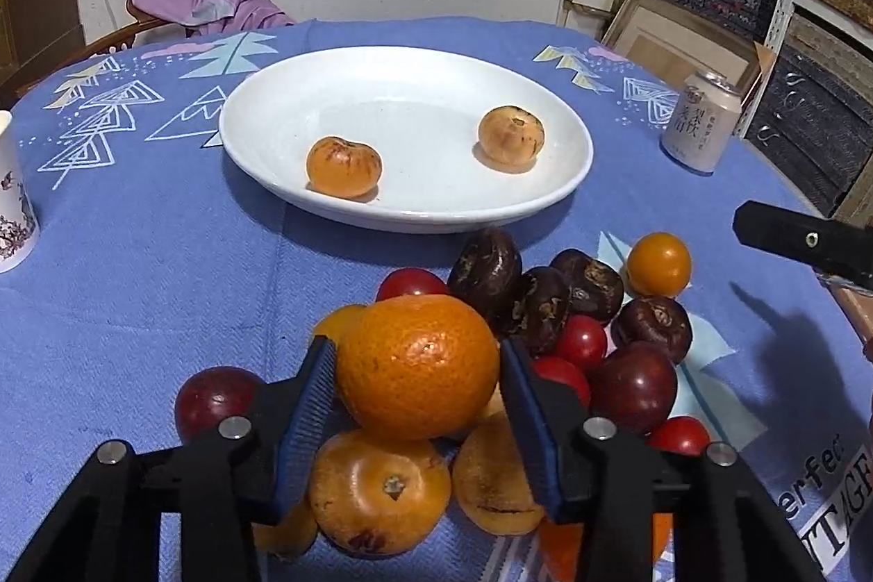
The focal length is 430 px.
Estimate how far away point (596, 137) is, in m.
0.36
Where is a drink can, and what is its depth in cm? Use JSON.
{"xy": [709, 105], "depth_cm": 30.5}
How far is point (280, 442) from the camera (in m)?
0.07
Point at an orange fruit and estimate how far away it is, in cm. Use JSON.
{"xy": [420, 359], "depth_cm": 10.2}
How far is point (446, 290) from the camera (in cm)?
18.0
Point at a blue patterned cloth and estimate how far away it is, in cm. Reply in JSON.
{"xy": [165, 268], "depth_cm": 20.0}
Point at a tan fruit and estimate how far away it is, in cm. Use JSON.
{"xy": [489, 481], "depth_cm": 11.0}
